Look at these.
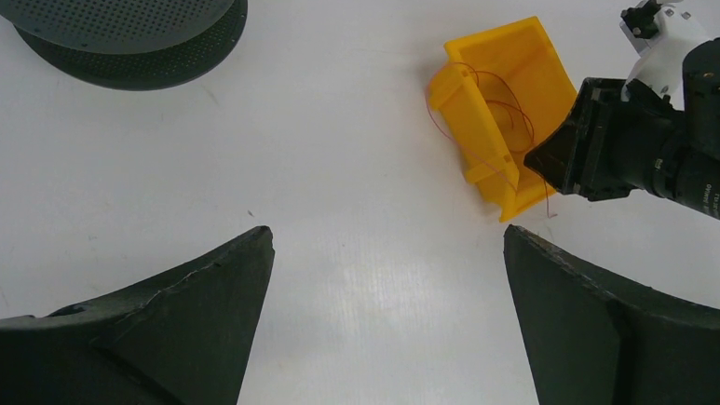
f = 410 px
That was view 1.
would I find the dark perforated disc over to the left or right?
left

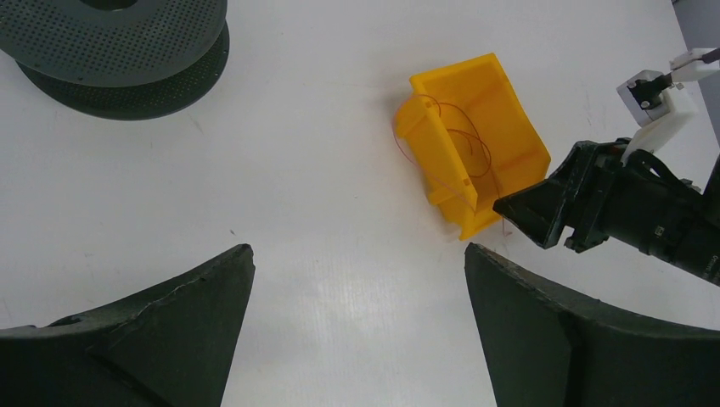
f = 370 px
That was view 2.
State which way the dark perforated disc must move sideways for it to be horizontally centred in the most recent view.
right

